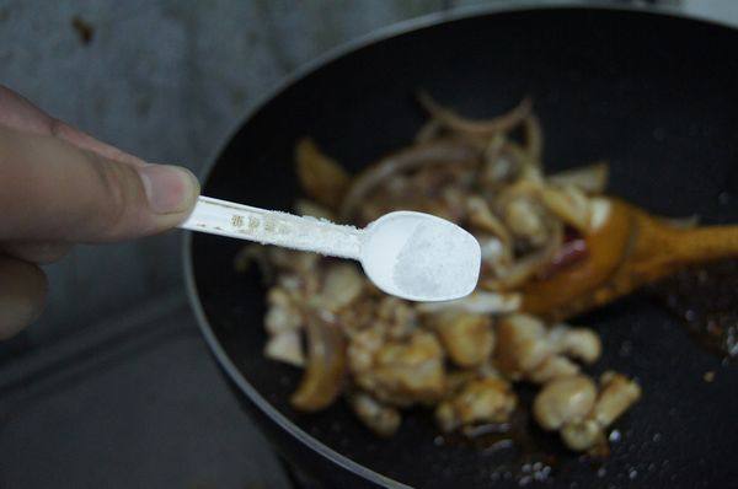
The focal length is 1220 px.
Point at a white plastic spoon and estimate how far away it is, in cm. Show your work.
Position in the image: (374, 246)
Opposite edges: (192, 211), (477, 268)
Apparent size = √((477 - 192)² + (268 - 211)²) = 291 px
Real size ≈ 7.8 cm
Distance = focal length · real size / apparent size = 1220 · 7.8 / 291 = 32.7 cm
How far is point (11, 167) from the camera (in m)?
0.27
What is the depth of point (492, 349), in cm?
46.5
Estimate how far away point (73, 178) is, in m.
0.28
